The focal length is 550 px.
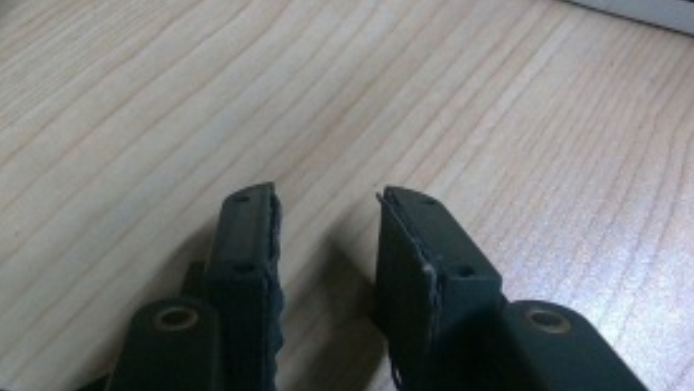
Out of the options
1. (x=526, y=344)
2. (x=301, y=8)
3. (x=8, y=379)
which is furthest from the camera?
(x=301, y=8)

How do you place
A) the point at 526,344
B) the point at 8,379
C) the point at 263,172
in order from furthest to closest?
the point at 263,172, the point at 8,379, the point at 526,344

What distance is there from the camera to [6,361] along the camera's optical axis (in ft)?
0.314

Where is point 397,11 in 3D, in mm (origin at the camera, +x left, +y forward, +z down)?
(-12, 143, -46)

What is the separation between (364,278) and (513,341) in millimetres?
48

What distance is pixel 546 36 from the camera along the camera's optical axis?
145mm

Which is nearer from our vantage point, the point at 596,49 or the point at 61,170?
the point at 61,170

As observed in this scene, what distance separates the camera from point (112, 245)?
108 mm

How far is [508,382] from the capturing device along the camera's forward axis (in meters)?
0.066

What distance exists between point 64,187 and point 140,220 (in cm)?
1.9

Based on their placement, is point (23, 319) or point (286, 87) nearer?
point (23, 319)

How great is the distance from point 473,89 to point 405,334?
0.073 m

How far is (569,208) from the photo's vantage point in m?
0.125

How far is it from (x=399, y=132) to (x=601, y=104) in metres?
0.049

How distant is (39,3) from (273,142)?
0.071 metres

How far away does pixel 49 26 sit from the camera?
0.128 metres

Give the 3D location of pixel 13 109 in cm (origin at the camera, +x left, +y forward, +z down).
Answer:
(7.6, 11.8, -2.0)

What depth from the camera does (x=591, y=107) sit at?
0.137 metres

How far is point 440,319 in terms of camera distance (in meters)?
0.074

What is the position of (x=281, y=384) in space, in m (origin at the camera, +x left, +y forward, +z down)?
(0.013, 0.102, 0.036)

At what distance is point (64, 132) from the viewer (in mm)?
117
